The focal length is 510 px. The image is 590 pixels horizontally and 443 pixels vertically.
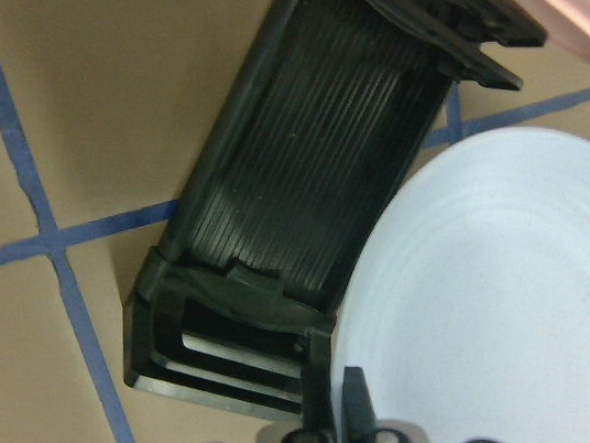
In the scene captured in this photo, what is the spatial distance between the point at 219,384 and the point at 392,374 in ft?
0.358

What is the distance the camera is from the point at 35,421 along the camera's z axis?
0.965 feet

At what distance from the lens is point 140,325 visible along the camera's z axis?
0.867ft

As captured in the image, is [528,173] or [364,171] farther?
[364,171]

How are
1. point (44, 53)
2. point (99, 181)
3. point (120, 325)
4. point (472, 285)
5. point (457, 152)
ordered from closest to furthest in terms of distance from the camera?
point (457, 152) < point (472, 285) < point (44, 53) < point (99, 181) < point (120, 325)

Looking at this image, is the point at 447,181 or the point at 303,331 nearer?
the point at 447,181

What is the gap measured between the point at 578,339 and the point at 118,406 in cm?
25.1

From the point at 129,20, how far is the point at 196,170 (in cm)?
8.1

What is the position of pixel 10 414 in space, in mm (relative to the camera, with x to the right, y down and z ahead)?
(-161, 109, 288)

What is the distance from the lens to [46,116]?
0.251 m

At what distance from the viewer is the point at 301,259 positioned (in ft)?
0.983

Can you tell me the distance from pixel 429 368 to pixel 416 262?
4.1 cm

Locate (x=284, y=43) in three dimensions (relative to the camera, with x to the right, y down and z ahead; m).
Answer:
(-0.005, -0.093, 0.265)

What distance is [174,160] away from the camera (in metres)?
0.279

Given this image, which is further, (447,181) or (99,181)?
(99,181)

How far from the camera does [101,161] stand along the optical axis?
26.6 centimetres

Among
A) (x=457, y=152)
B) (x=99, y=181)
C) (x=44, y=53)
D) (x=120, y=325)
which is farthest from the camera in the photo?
(x=120, y=325)

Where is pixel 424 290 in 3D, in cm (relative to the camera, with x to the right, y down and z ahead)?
(5.0, 2.7, 19.9)

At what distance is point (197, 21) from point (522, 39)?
15.7 cm

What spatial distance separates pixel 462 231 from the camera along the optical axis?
203 millimetres

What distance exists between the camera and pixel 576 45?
202 millimetres

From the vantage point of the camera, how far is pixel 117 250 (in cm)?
28.2

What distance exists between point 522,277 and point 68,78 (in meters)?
0.227
